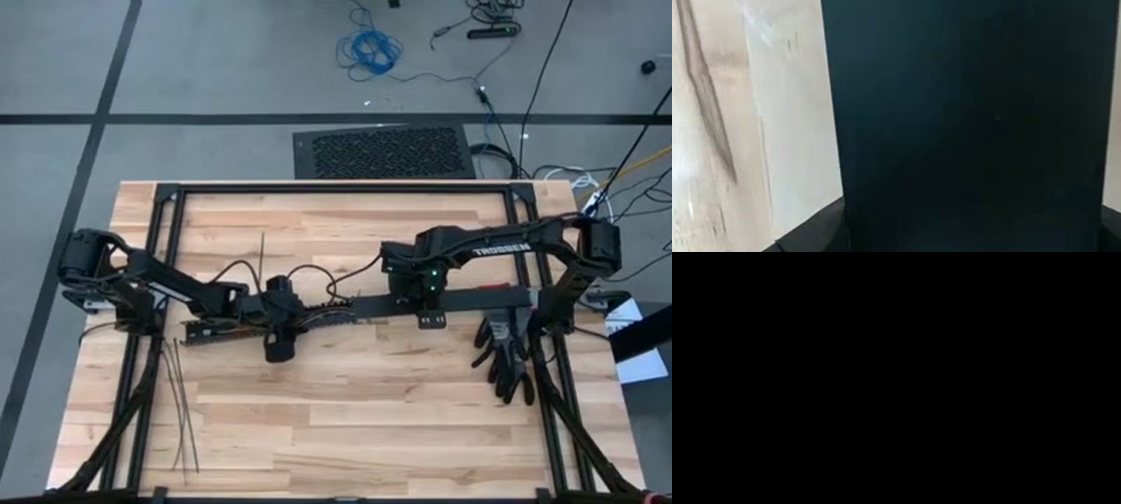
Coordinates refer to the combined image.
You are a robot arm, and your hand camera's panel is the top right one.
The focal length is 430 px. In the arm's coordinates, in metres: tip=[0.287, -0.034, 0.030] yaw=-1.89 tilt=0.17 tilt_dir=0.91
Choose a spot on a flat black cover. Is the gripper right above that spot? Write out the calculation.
Flat black cover: at (971, 78)
Going straight down, the gripper lands at: (962, 203)
Error right in the image ~ 0.002 m
Error up in the image ~ 0.038 m
Image right, in the arm's axes = (cos(yaw), sin(yaw)) = (cos(-1.89), sin(-1.89)) = (-0.314, -0.949)
Image up, in the arm's axes = (-sin(yaw), cos(yaw)) = (0.949, -0.314)
Move = error right * image right + error up * image up = 0.002 * (-0.314, -0.949) + 0.038 * (0.949, -0.314) = (0.035, -0.014) m
New position = tip + move = (0.287, -0.034) + (0.035, -0.014) = (0.322, -0.048) m
Distance to move = sqrt(0.035**2 + (-0.014)**2) = 0.038 m
Lined up (within 0.02 m)? 0.038 >= 0.02, so no
